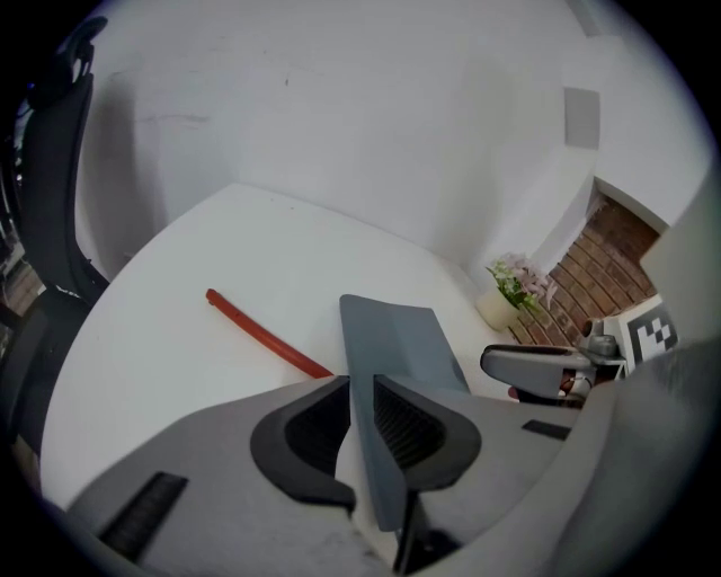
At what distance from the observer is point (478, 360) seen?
25.6cm

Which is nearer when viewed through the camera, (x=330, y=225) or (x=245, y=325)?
(x=245, y=325)

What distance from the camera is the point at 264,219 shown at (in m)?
0.271

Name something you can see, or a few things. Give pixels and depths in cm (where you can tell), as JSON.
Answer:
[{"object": "cover", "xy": [401, 338]}, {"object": "red pen", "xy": [265, 334], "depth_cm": 13.4}]

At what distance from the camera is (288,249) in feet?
0.793

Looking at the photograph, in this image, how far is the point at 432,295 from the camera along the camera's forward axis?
34.3 cm

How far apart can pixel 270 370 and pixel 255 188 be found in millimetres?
431

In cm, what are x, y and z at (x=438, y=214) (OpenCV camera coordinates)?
(24.5, -23.1, 49.2)

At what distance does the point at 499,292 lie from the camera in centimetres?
36.5

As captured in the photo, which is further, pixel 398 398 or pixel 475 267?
pixel 475 267

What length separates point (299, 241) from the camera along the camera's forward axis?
26.9 cm

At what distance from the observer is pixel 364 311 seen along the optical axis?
8.64 inches

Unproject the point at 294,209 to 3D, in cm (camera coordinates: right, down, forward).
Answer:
(-15.2, -17.6, 34.9)

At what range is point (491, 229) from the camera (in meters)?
0.556

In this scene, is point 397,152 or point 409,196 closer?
point 397,152

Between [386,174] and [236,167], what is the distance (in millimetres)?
385

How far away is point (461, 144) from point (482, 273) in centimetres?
50.9

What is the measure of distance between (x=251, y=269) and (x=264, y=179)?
1.040ft
